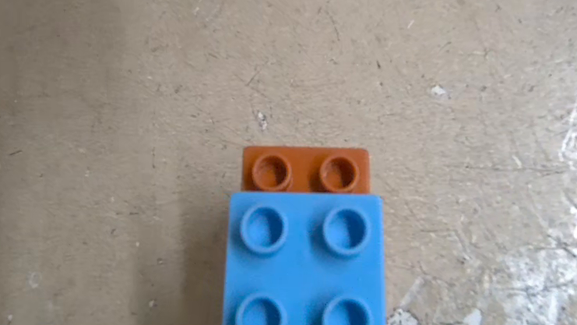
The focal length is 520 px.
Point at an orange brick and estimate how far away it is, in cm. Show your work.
Pixel: (309, 170)
Endpoints: (242, 168), (369, 171)
Span in pixels = √((369 - 242)² + (171 - 168)²) = 127 px
Actual span ≈ 3.1 cm
Depth = focal length · actual span / span in pixels = 520 · 3.1 / 127 = 12.7 cm
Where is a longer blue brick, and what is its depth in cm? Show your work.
Pixel: (304, 267)
Endpoints: (225, 283), (384, 287)
Span in pixels = √((384 - 225)² + (287 - 283)²) = 159 px
Actual span ≈ 3.0 cm
Depth = focal length · actual span / span in pixels = 520 · 3.0 / 159 = 9.8 cm
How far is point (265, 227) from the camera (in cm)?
10.3
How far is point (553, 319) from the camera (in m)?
0.151
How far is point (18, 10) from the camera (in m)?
0.199
